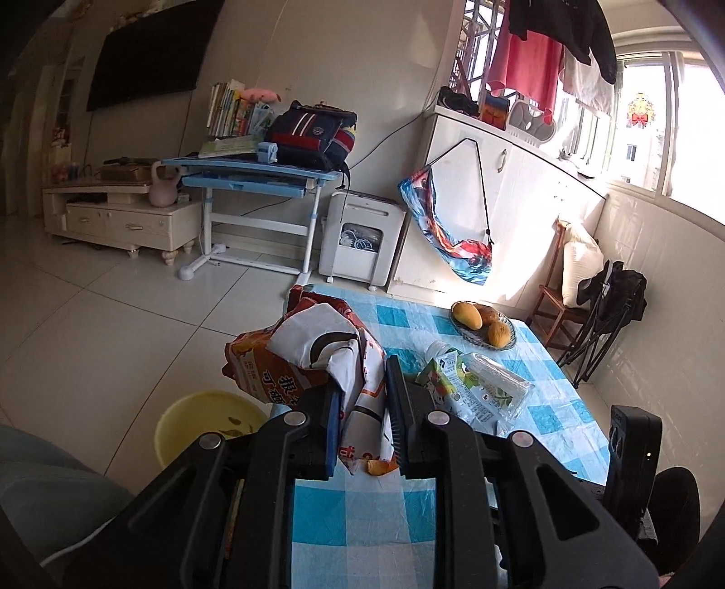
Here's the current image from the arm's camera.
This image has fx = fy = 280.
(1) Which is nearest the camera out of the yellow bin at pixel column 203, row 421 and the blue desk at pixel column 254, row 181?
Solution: The yellow bin.
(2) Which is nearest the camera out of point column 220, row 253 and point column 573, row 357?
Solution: Point column 573, row 357.
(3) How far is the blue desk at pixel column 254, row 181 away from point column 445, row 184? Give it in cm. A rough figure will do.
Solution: 84cm.
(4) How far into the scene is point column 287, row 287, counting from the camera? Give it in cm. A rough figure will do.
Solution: 134cm.
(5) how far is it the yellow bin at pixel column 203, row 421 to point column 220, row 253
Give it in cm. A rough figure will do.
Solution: 123cm.
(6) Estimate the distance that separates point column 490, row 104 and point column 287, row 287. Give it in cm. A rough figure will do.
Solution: 163cm.
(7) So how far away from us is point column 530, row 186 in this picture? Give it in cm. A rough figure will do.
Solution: 117cm.
